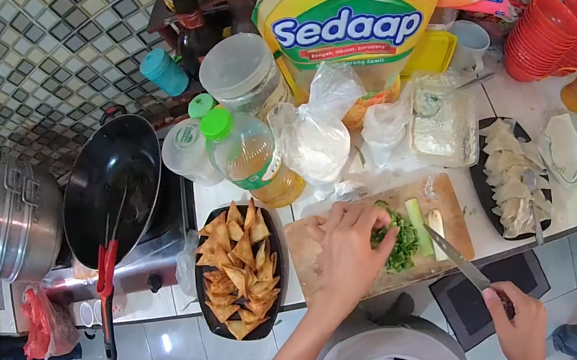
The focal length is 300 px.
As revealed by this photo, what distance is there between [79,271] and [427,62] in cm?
96.5

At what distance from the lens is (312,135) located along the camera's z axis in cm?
39.5

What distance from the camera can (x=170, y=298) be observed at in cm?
71.0

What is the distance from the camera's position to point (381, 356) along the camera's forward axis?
0.361m

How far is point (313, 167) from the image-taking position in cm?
41.2

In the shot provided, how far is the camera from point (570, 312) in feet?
3.061

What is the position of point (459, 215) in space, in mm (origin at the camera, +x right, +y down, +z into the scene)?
(236, 44, 370)

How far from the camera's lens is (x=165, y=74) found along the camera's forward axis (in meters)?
0.442

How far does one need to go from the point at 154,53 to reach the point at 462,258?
0.533 metres

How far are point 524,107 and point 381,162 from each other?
1.100 feet

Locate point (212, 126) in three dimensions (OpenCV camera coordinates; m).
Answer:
(-0.075, -0.053, 0.287)

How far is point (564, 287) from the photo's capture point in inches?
39.35

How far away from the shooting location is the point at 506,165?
406 mm

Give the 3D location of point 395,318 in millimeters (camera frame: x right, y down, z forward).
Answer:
(442, 584, 1117)

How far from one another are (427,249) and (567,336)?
1.410 meters

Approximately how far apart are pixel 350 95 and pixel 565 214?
45.4 cm

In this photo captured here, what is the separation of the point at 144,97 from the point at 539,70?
923mm

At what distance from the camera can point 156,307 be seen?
0.701 meters
